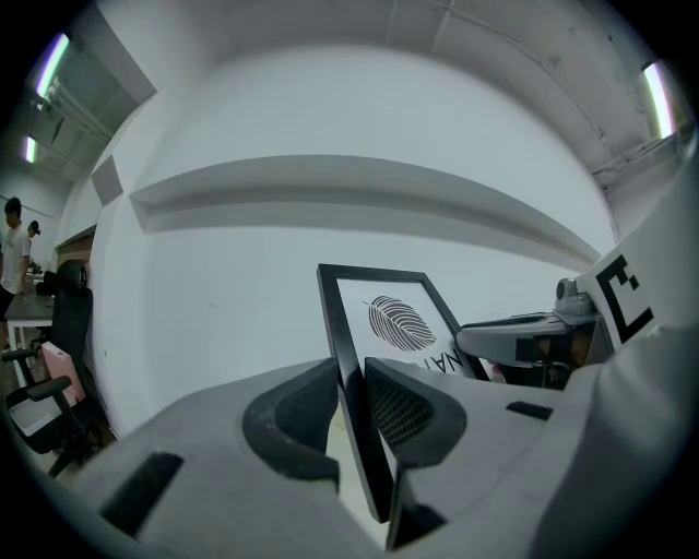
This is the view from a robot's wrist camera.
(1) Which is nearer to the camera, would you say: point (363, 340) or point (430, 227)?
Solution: Point (363, 340)
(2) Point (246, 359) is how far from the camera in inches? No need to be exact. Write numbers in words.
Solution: Nineteen inches
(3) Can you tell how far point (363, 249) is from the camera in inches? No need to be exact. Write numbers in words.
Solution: Twenty-one inches
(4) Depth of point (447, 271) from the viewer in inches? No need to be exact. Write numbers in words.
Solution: Twenty-one inches
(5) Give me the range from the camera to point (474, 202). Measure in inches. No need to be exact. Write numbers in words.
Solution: Twenty inches
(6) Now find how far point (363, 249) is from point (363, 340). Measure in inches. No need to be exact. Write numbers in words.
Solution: Seventeen inches
